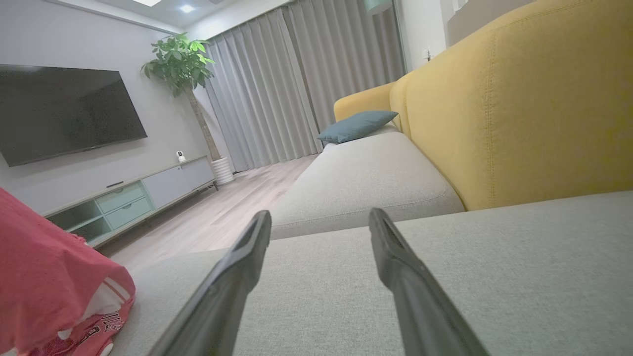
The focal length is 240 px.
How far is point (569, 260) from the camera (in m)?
0.242
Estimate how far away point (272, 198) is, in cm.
218.2
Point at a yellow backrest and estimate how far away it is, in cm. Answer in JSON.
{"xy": [517, 103], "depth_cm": 41.7}
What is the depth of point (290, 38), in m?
3.388
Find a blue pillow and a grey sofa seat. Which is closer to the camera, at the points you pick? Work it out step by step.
Blue pillow: at (363, 122), depth ≈ 168.6 cm
Grey sofa seat: at (528, 262), depth ≈ 25.5 cm
Compare the depths: 25.5 < 168.6
Answer: grey sofa seat
